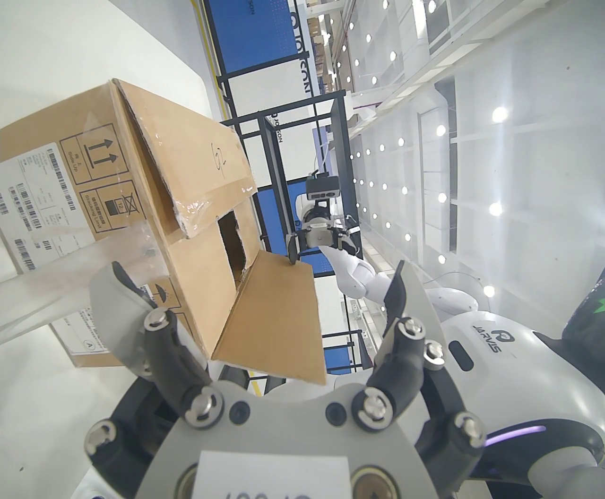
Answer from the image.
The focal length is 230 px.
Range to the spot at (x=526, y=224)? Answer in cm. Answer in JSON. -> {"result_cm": 348.7}
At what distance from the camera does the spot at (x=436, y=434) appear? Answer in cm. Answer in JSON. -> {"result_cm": 6.6}
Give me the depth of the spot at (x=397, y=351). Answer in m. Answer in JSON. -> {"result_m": 0.069}
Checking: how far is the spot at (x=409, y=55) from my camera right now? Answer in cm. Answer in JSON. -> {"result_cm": 411.7}
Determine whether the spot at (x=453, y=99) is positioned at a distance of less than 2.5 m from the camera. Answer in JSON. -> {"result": false}
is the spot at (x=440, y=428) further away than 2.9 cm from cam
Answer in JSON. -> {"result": true}
